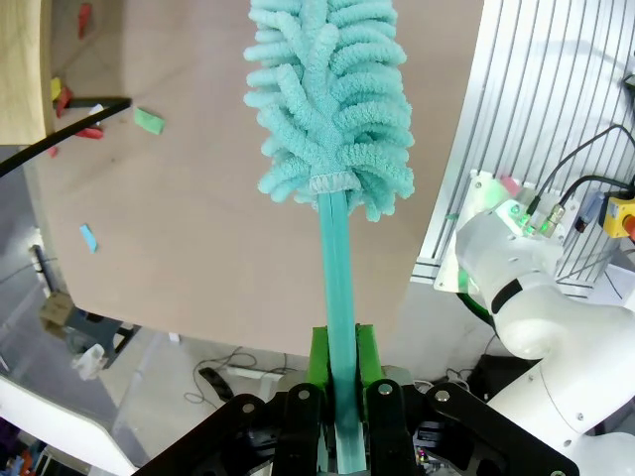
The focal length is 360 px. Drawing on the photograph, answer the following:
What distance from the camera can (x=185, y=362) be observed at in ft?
6.808

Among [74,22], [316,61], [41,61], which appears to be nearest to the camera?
[316,61]

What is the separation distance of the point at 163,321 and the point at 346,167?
1.894 ft

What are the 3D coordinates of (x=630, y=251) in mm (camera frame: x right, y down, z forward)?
(645, 16, 551)

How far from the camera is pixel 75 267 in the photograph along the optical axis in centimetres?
53.6

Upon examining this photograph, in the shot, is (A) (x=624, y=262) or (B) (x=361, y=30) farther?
(A) (x=624, y=262)

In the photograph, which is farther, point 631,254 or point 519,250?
point 631,254

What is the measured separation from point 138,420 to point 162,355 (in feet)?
4.202

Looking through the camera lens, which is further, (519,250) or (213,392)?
(213,392)

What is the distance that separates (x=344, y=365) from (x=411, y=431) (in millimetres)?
32

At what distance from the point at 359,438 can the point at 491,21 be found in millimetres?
564

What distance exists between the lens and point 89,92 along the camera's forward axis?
37.5 cm

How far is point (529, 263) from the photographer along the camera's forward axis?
46.5 centimetres

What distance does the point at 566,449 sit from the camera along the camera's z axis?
287mm

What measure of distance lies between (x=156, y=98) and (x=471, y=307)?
2.016ft

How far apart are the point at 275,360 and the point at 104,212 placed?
5.435ft

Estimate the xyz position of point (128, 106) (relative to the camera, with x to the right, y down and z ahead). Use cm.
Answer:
(-23.8, -16.9, 37.8)

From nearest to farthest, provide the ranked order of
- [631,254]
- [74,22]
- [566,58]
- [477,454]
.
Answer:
[477,454], [74,22], [566,58], [631,254]

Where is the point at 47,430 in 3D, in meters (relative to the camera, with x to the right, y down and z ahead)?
(-1.264, 0.863, 1.139)

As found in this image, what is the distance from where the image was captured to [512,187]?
54.6 centimetres

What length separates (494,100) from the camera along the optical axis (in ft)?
1.604

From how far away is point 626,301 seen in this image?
53.9 centimetres

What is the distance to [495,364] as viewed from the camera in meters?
1.773
